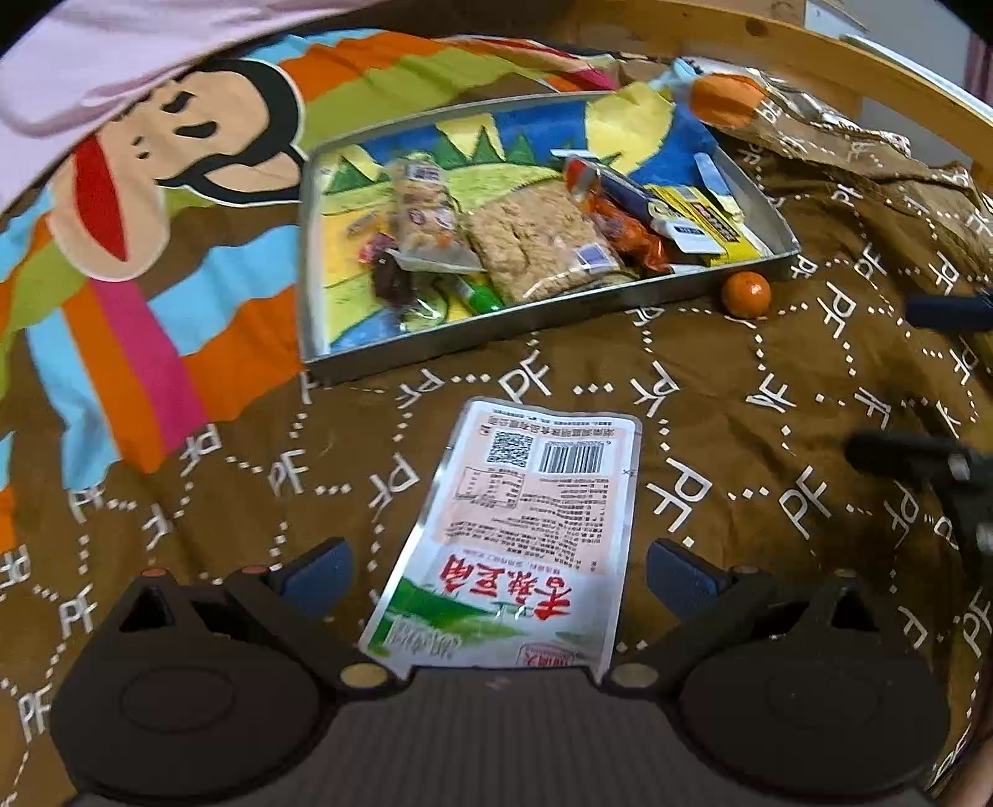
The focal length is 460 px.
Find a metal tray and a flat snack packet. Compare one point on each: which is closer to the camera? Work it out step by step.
Metal tray: pixel (621, 305), depth ≈ 27.3 cm
Flat snack packet: pixel (516, 528), depth ≈ 20.1 cm
Depths: 20.1 < 27.3
Closer: flat snack packet
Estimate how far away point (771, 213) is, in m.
0.282
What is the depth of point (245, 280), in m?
0.289
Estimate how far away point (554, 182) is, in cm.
29.4
